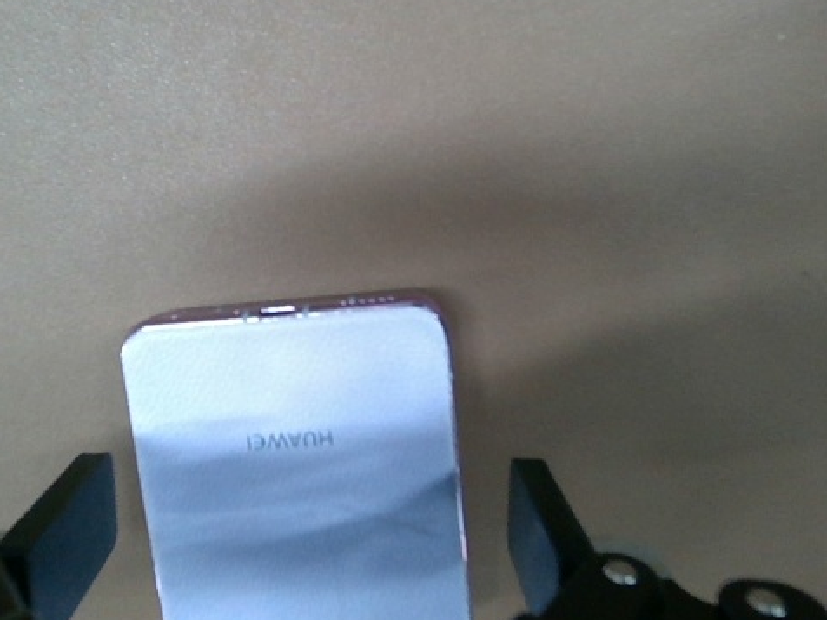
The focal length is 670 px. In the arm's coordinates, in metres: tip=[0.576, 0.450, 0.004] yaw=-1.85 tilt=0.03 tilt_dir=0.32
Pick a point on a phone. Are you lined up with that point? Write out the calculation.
Phone: pixel (294, 419)
Spot straight below the gripper: (318, 474)
Error right in the picture ≈ -0.005 m
Error up in the picture ≈ 0.020 m
Picture right, in the arm's axes = (cos(yaw), sin(yaw)) = (cos(-1.85), sin(-1.85)) = (-0.276, -0.961)
Picture up, in the arm's axes = (-sin(yaw), cos(yaw)) = (0.961, -0.276)
Move = error right × picture right + error up × picture up = -0.005 × (-0.276, -0.961) + 0.020 × (0.961, -0.276) = (0.021, -0.001) m
Target = tip + move = (0.576, 0.450) + (0.021, -0.001) = (0.597, 0.449) m
Distance to move = √(0.021² + (-0.001)²) = 0.021 m
Lined up (within 0.02 m)? 0.021 ≥ 0.02, so no
